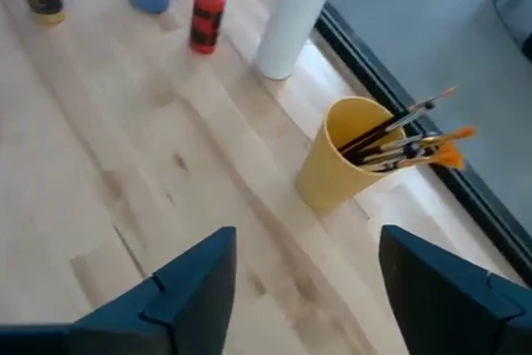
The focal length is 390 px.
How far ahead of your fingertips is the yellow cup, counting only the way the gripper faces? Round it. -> 0.23 metres
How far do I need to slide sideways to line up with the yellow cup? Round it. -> Right: 0.04 metres
